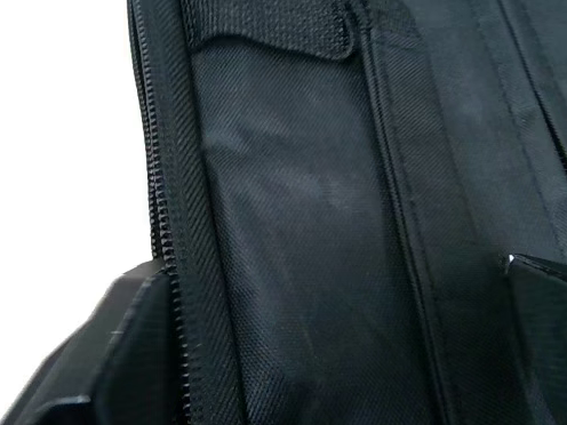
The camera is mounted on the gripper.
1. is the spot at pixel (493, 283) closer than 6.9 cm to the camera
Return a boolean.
False
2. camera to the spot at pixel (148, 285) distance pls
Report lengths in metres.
Roughly 0.079 m.
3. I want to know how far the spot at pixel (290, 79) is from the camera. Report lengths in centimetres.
The camera is 11.2 cm from the spot at pixel (290, 79).
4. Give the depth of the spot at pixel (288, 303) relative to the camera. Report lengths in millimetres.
89 mm, roughly.
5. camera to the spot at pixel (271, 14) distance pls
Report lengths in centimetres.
The camera is 11.4 cm from the spot at pixel (271, 14).
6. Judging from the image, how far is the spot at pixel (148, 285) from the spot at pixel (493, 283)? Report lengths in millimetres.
It's about 73 mm.
